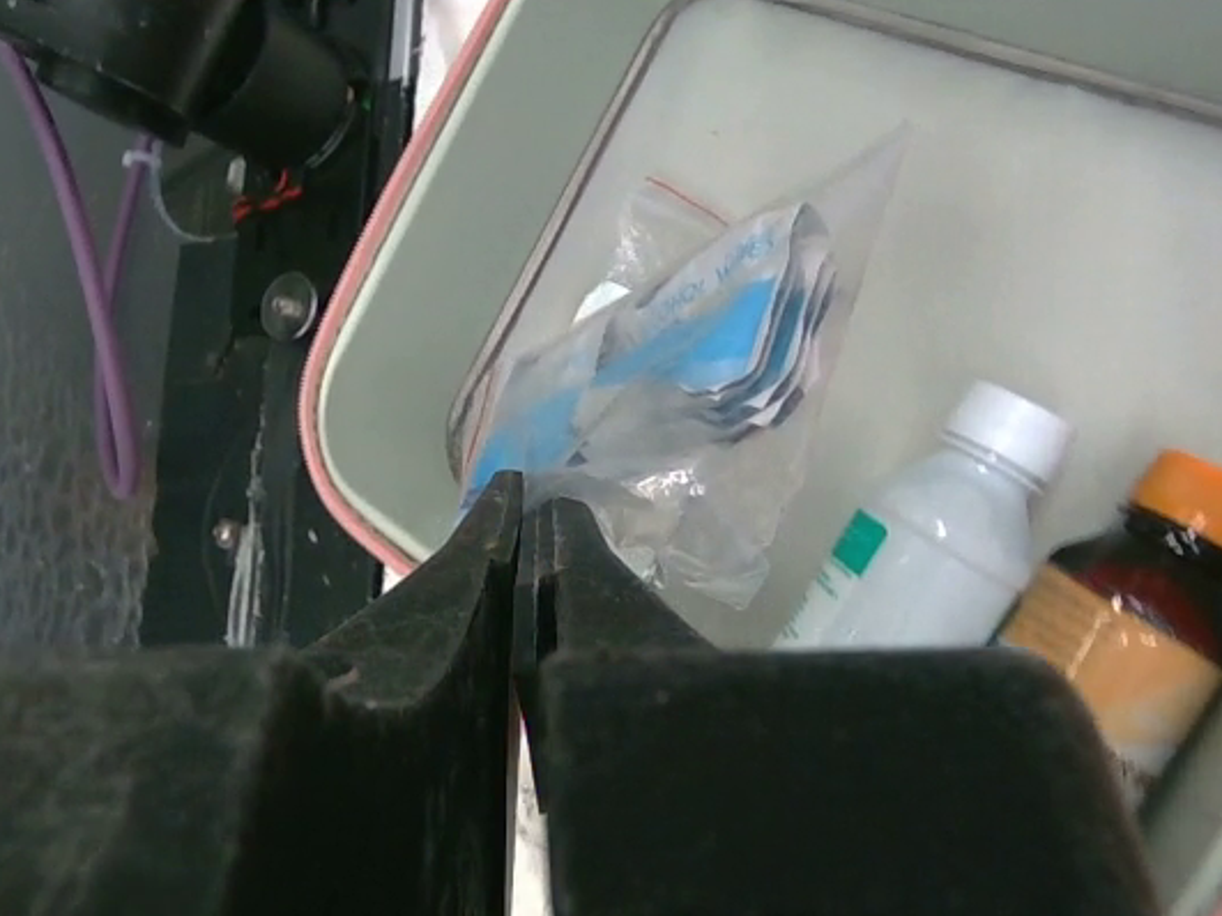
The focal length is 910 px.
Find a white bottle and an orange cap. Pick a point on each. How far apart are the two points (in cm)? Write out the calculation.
White bottle: at (928, 567), depth ≈ 22.0 cm
Orange cap: at (1190, 491), depth ≈ 20.7 cm
Gap in the image plane ≈ 5.9 cm
Depth gap = 22.0 - 20.7 = 1.3 cm
Distance = sqrt(gap in the image plane^2 + depth gap^2) = sqrt(5.9^2 + 1.3^2) = 6.0 cm
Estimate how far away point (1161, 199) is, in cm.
25.0
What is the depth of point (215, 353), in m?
0.405
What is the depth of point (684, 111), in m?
0.318
